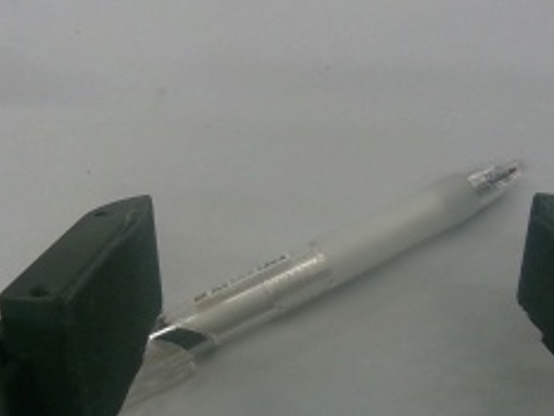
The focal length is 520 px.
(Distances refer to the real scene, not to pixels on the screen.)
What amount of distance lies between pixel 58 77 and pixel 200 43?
0.151ft

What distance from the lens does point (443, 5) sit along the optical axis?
16.0cm

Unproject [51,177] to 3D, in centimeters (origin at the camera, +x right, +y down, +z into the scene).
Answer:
(-6.3, -0.9, 14.9)

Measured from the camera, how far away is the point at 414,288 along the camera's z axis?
12.0 cm

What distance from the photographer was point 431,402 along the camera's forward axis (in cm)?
10.8

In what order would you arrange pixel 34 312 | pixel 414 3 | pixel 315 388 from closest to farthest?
pixel 34 312
pixel 315 388
pixel 414 3

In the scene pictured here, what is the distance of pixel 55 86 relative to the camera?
0.165m

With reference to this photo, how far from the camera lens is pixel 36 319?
0.217 ft

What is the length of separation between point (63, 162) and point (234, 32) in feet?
0.215

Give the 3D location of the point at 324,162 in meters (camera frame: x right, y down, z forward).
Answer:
(0.013, -0.012, 0.139)

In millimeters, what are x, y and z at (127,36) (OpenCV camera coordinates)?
(-48, -55, 172)

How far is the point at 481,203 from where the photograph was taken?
0.126 metres

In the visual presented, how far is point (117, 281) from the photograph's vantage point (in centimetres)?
8.1

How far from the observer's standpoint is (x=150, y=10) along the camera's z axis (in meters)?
0.176

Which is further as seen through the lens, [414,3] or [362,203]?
[414,3]

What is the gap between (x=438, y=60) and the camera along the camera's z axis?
15.0 centimetres

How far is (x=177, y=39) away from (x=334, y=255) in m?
0.091

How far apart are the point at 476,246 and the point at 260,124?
0.067m

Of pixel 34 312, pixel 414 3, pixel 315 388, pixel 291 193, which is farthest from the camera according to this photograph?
pixel 414 3

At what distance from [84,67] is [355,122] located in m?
0.088

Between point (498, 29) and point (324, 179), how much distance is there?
0.237ft

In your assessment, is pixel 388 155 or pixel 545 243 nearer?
pixel 545 243

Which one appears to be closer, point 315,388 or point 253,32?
point 315,388
